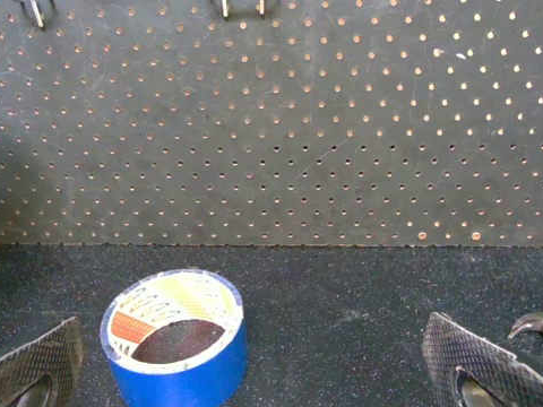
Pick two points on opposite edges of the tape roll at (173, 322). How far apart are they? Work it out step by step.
True size ≈ 8.8 cm
Edges: (101, 338), (244, 338)
Apparent size = 244 − 101 = 143 px
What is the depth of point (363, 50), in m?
0.290
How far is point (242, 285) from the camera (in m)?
0.330
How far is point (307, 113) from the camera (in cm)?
31.6
